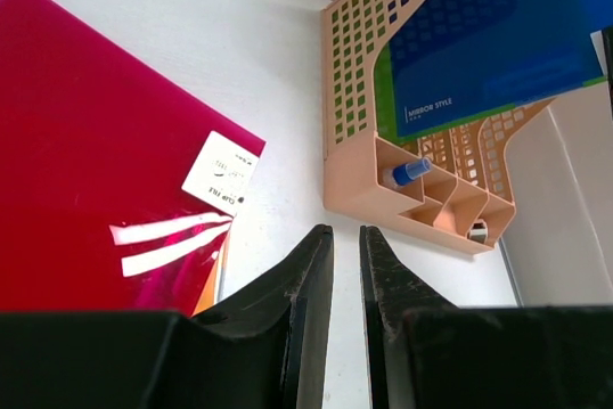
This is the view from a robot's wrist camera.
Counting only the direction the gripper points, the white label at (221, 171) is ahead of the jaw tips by 18.5 cm.
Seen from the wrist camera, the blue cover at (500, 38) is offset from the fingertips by 16.0 cm right.
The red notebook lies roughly 27.3 cm from the fingertips.
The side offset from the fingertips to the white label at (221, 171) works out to 12.3 cm left.
